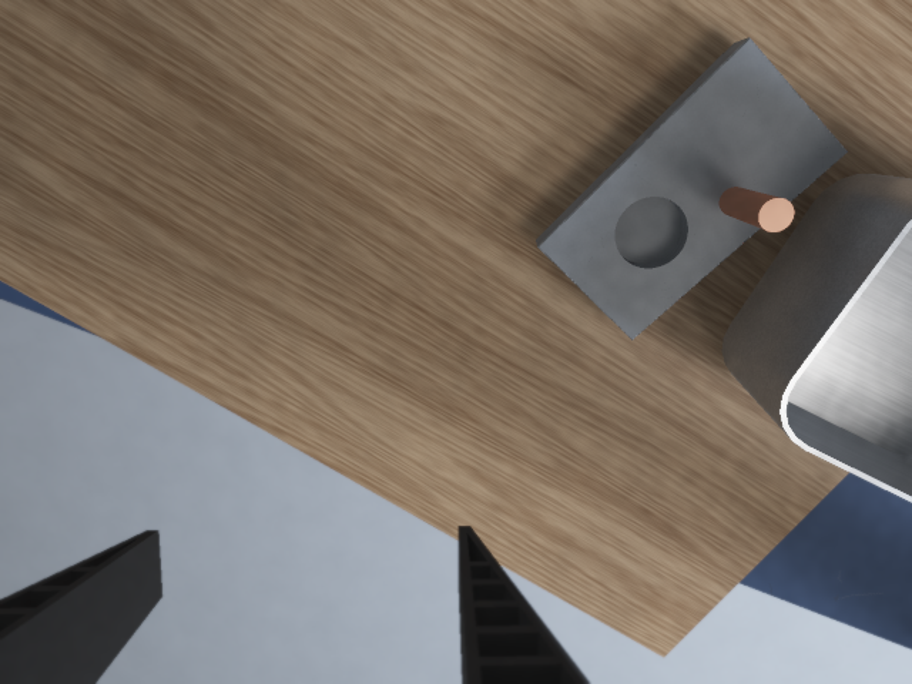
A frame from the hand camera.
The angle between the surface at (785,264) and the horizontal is 90 degrees.
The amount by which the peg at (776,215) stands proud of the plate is 0.037 meters.
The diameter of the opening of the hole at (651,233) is 0.026 meters.
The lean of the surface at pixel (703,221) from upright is 90 degrees.
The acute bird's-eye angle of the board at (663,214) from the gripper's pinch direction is 46 degrees.
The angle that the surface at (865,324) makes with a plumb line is 90 degrees.
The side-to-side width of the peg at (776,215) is 0.010 meters.
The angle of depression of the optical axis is 70 degrees.
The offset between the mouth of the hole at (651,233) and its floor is 0.008 meters.
